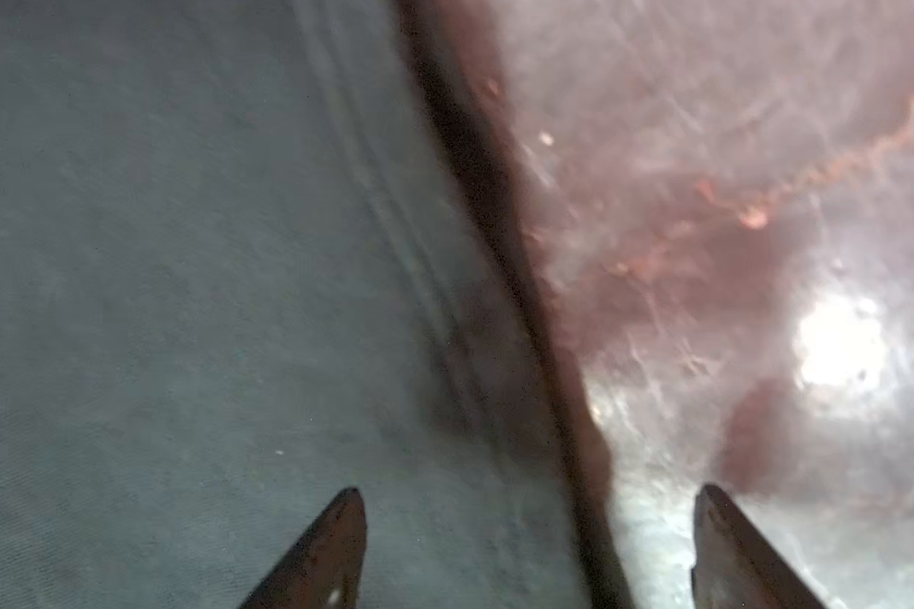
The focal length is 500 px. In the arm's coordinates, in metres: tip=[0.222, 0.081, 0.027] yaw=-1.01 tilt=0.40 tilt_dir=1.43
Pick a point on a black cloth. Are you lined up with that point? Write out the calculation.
Black cloth: at (167, 314)
Where the gripper would land: (539, 463)
Error right in the image ≈ -0.082 m
Error up in the image ≈ 0.029 m
Image right, in the arm's axes = (cos(yaw), sin(yaw)) = (cos(-1.01), sin(-1.01)) = (0.532, -0.847)
Image up, in the arm's axes = (-sin(yaw), cos(yaw)) = (0.847, 0.532)
Move = error right × image right + error up × image up = -0.082 × (0.532, -0.847) + 0.029 × (0.847, 0.532) = (-0.019, 0.085) m
Goal = tip + move = (0.222, 0.081) + (-0.019, 0.085) = (0.203, 0.166) m
Length of the move = √((-0.019)² + 0.085²) = 0.087 m
Lined up (within 0.02 m)? 0.087 ≥ 0.02, so no
